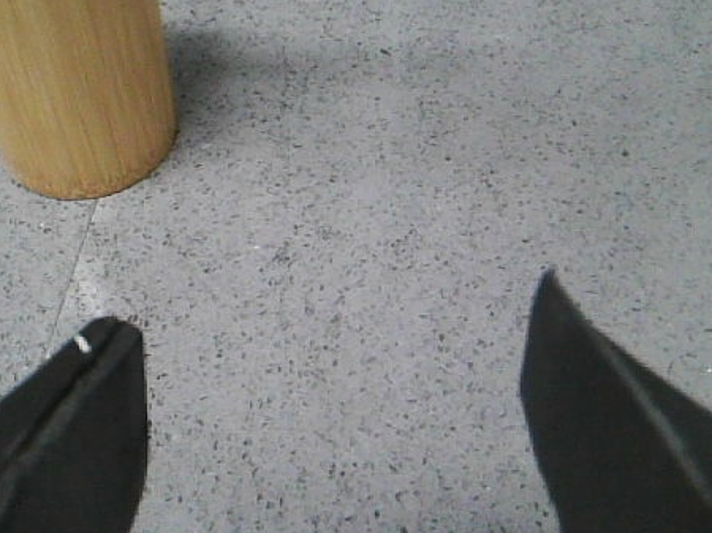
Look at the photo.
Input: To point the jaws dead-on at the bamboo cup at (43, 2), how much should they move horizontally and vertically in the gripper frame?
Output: left: 0.093 metres, up: 0.027 metres
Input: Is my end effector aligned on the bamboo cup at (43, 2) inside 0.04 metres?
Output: no
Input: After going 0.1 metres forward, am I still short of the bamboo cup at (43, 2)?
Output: yes
